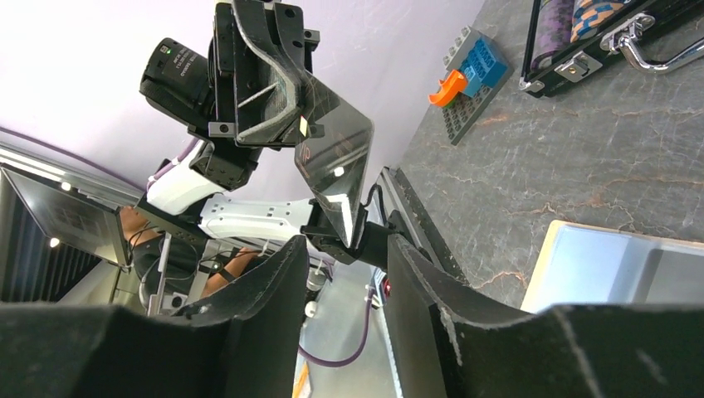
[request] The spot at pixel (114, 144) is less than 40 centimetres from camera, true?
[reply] No.
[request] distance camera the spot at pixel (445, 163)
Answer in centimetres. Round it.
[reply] Around 54 centimetres.
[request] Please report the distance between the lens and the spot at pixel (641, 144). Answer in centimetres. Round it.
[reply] Around 25 centimetres.
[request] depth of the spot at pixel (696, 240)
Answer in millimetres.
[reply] Around 199 millimetres.
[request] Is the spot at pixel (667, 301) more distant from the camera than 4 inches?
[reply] Yes.
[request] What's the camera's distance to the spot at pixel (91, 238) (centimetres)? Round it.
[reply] Around 83 centimetres.
